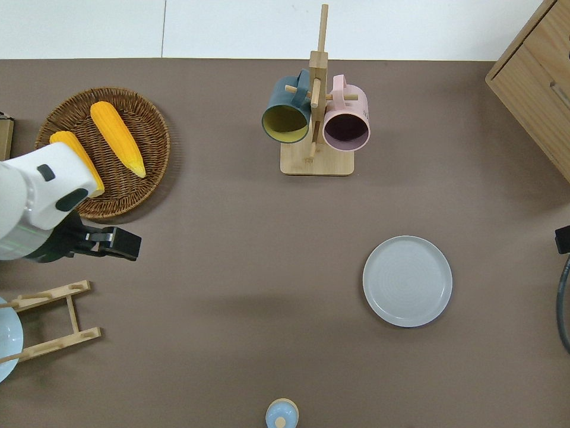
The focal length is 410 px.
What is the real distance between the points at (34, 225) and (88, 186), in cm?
5.9
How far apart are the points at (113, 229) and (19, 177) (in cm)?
12.5
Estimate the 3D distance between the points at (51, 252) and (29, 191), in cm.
8.8
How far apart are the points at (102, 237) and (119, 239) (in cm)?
1.8
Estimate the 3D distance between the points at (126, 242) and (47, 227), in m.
0.109
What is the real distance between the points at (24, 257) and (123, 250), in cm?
9.9
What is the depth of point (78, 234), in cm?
47.0
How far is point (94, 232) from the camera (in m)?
0.495
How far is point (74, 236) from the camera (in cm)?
46.5
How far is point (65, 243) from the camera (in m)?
0.455
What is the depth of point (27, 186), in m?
0.387
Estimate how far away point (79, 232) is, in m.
0.472
